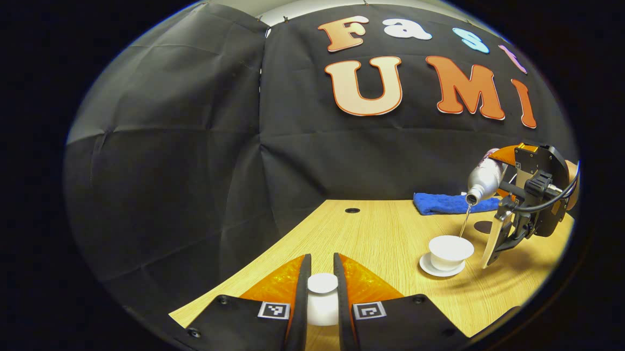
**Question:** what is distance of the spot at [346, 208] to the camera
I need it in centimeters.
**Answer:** 64.3

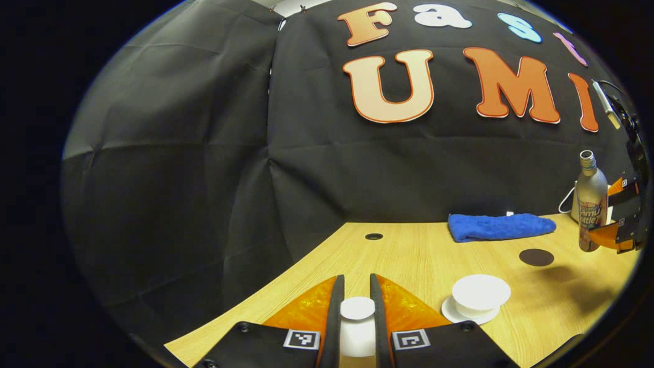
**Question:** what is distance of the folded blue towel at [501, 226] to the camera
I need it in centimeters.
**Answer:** 39.4

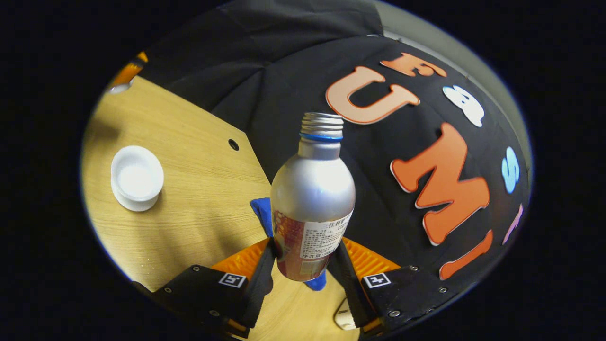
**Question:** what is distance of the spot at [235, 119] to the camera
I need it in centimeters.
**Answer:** 51.5

